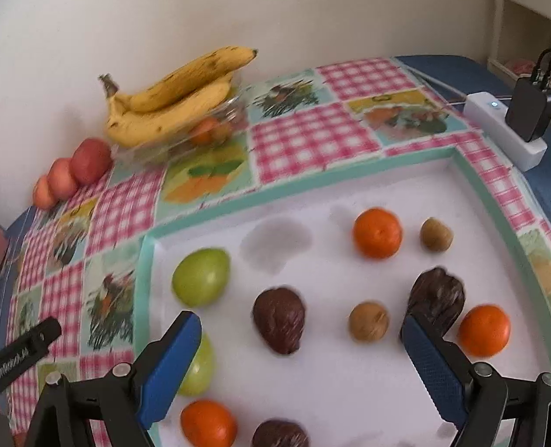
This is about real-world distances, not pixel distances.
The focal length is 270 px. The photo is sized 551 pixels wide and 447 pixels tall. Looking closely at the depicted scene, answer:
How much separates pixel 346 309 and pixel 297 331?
0.039m

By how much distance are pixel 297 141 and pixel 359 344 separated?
0.204 m

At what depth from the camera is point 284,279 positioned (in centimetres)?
19.1

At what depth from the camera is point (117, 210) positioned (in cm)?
29.5

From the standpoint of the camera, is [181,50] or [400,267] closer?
[400,267]

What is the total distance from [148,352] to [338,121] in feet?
0.919

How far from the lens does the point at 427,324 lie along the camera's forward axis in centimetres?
8.5

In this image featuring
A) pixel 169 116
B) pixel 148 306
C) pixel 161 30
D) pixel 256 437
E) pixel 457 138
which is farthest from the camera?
pixel 161 30

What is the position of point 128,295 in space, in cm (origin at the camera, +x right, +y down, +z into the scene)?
(-14.6, 6.7, 22.8)

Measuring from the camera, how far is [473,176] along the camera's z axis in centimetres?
16.9

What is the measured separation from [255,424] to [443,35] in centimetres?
60.1

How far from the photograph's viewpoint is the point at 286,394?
146 mm

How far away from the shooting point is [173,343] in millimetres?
84

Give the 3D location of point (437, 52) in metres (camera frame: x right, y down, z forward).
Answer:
(0.286, -0.326, 0.353)

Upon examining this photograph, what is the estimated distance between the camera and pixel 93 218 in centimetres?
30.9

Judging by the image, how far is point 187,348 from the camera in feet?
0.305

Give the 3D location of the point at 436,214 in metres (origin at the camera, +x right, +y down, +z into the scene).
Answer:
(0.127, -0.009, 0.185)

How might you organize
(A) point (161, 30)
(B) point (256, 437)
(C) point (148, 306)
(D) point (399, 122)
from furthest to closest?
(A) point (161, 30)
(D) point (399, 122)
(C) point (148, 306)
(B) point (256, 437)

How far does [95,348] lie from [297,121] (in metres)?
0.334

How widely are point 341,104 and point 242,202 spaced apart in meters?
0.193

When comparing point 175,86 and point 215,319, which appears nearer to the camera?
point 215,319

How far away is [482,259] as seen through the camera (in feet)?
0.507
